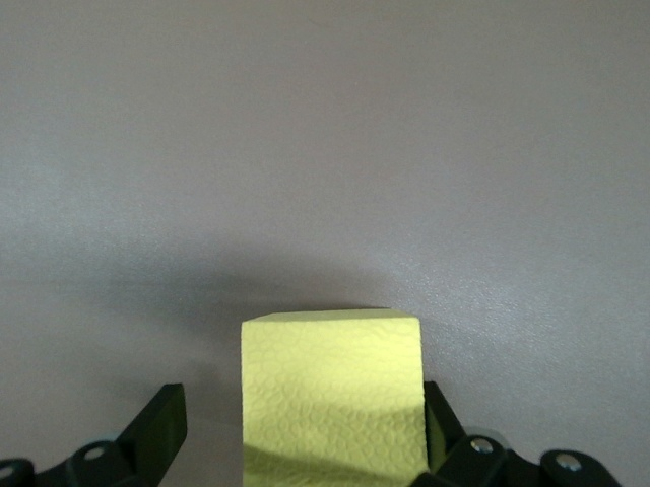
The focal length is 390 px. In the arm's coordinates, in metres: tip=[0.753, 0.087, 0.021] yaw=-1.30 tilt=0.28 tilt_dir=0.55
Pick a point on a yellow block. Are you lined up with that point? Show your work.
Yellow block: pixel (332, 377)
Spot straight below the gripper: (301, 388)
Error right in the picture: about 0.015 m
Error up in the picture: about 0.010 m
Picture right, in the arm's axes = (cos(yaw), sin(yaw)) = (cos(-1.30), sin(-1.30)) = (0.267, -0.964)
Picture up, in the arm's axes = (-sin(yaw), cos(yaw)) = (0.964, 0.267)
Move = error right * picture right + error up * picture up = 0.015 * (0.267, -0.964) + 0.010 * (0.964, 0.267) = (0.014, -0.012) m
New position = tip + move = (0.753, 0.087) + (0.014, -0.012) = (0.767, 0.075) m
Length of the move = sqrt(0.014^2 + (-0.012)^2) = 0.018 m
Lined up (within 0.02 m)? 0.018 < 0.02, so yes
